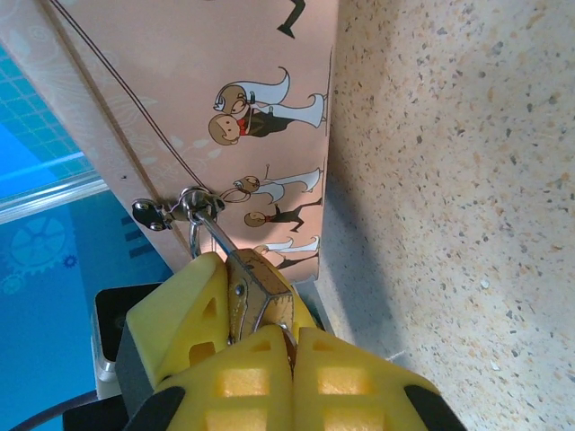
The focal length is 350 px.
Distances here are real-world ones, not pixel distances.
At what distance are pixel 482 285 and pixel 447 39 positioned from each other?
91mm

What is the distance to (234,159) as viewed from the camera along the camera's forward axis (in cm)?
13.5

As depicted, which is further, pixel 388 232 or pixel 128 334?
pixel 388 232

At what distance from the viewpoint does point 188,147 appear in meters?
0.123

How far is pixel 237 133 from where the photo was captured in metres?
0.126

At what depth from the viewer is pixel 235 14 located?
9.2 cm

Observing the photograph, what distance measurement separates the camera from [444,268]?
0.159m

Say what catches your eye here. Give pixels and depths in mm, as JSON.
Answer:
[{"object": "padlock", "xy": [260, 301], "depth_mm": 93}]

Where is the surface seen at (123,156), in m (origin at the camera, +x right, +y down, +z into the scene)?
(-0.055, -0.021, 0.117)

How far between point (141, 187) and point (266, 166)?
4.9 centimetres

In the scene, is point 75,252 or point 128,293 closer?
point 128,293

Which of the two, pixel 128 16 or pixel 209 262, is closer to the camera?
pixel 128 16

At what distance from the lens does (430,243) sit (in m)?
0.163

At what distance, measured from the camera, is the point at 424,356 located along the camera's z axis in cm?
21.2

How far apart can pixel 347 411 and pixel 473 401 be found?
0.157 m

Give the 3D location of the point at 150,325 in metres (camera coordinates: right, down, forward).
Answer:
(-0.041, 0.032, 0.105)

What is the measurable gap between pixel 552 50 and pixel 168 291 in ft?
0.399

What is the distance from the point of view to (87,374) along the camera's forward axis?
675 mm
